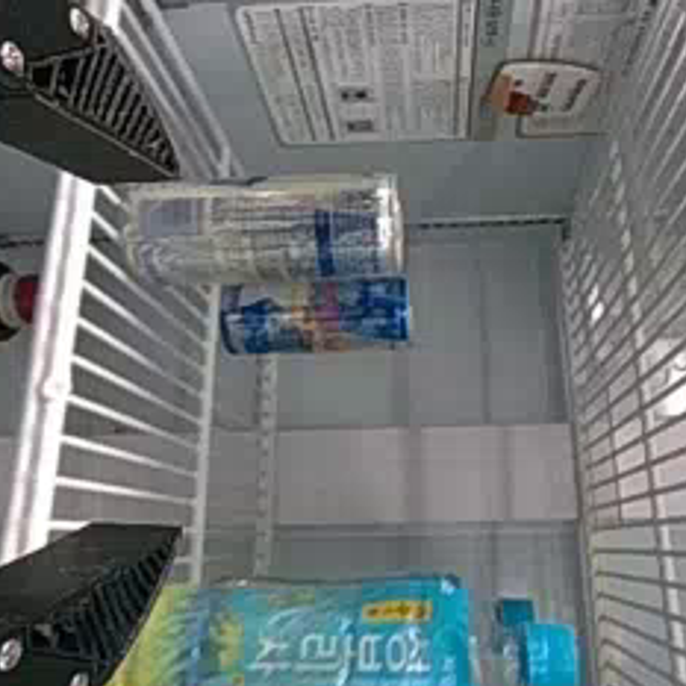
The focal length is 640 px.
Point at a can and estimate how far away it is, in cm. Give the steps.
Position in the image: (298, 316)
Edges: (221, 322), (409, 312)
Span in the image = sqrt((409 - 221)**2 + (322 - 312)**2) = 188 px
Real span ~ 13.0 cm
Depth = focal length * real span / span in the image = 640 * 13.0 / 188 = 44.3 cm
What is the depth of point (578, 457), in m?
0.55
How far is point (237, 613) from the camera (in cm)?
27.3
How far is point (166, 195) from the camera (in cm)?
31.0
